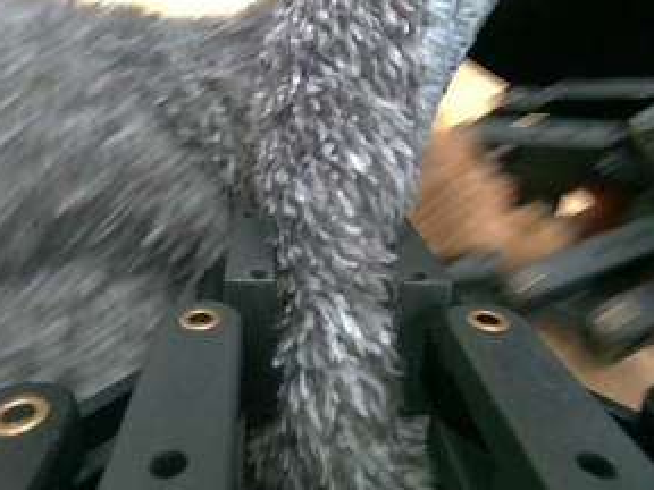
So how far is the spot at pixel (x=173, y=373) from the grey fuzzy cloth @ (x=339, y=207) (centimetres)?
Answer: 3.8
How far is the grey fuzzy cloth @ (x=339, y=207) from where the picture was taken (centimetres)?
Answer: 8.2
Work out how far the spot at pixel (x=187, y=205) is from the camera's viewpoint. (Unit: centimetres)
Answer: 10.7
